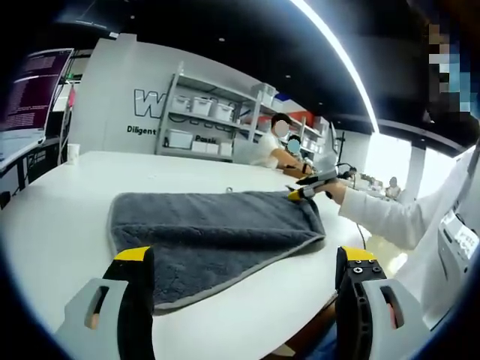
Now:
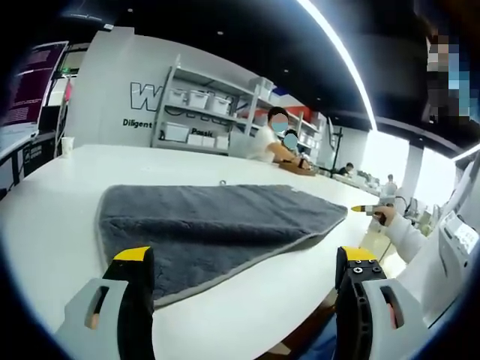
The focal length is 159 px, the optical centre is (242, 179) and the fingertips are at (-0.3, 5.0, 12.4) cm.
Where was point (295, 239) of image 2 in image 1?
[301, 242]
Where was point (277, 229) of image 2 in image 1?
[283, 233]
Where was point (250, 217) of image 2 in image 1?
[257, 223]
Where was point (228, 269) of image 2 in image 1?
[239, 272]
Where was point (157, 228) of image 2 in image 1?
[169, 235]
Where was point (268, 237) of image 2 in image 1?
[276, 241]
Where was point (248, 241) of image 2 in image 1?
[257, 245]
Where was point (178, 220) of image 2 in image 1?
[189, 226]
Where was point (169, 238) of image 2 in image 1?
[182, 244]
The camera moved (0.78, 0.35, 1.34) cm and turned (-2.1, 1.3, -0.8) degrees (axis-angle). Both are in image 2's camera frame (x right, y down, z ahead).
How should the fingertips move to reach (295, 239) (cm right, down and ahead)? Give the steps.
Match in image 1: (301, 242)
Lens distortion: too large to triangulate
Depth by eye ≈ 25.9 cm
Right of the camera ≈ 9.4 cm
Down from the camera ≈ 10.8 cm
Offset = (right, down, depth) − fingertips = (9.4, 10.8, 25.9) − (-0.3, 5.0, 12.4) = (9.7, 5.8, 13.5) cm
If I closed now, would that point be between the fingertips? no
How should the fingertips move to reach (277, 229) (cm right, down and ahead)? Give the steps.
Match in image 1: (283, 233)
Lens distortion: small
Without the rotation = (283, 233) rotated by (2.1, -1.3, 0.8) degrees = (278, 227)
Shift in y = 227 − 229 = -2 px, too small to triangulate
Depth by eye ≈ 26.0 cm
Right of the camera ≈ 5.9 cm
Down from the camera ≈ 8.6 cm
Offset = (right, down, depth) − fingertips = (5.9, 8.6, 26.0) − (-0.3, 5.0, 12.4) = (6.2, 3.6, 13.6) cm
If I closed now, would that point be between the fingertips? no
